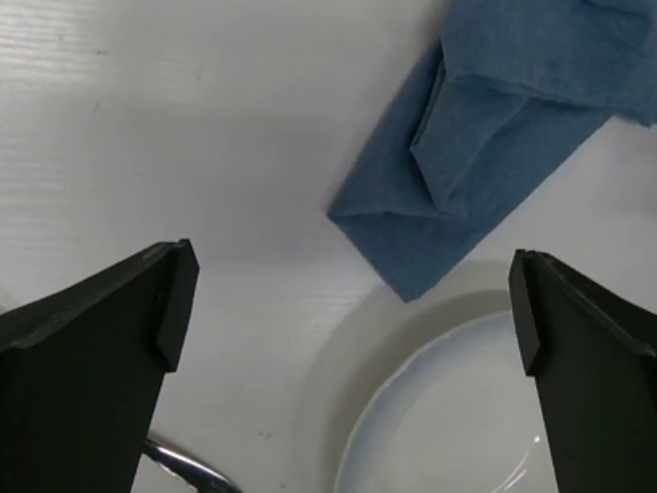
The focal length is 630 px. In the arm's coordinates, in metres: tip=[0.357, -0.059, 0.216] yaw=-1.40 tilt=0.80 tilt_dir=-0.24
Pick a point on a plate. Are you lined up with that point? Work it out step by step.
Plate: pixel (447, 480)
Going straight down, the gripper lands at: (219, 161)
Offset right in the image ≈ 0.149 m
Offset up in the image ≈ -0.230 m
Image right, in the arm's axes = (cos(yaw), sin(yaw)) = (cos(-1.40), sin(-1.40)) = (0.170, -0.985)
Image up, in the arm's axes = (-sin(yaw), cos(yaw)) = (0.985, 0.170)
Move = offset right × image right + offset up × image up = 0.149 × (0.170, -0.985) + (-0.230) × (0.985, 0.170) = (-0.201, -0.186) m
Goal = tip + move = (0.357, -0.059) + (-0.201, -0.186) = (0.156, -0.245) m
Length of the move = √((-0.201)² + (-0.186)²) = 0.274 m
Lined up (within 0.02 m)? 0.274 ≥ 0.02, so no
